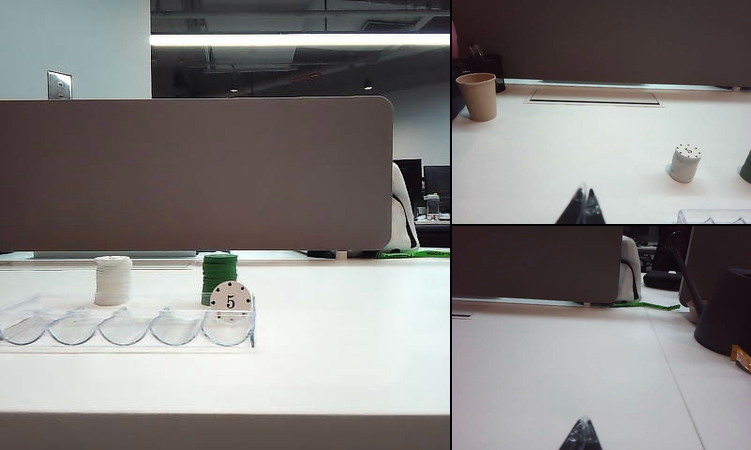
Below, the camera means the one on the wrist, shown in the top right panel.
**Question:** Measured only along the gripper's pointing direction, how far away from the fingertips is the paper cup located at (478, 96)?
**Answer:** 34.3 cm.

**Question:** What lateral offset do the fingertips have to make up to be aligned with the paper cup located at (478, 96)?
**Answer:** 26.1 cm to the left.

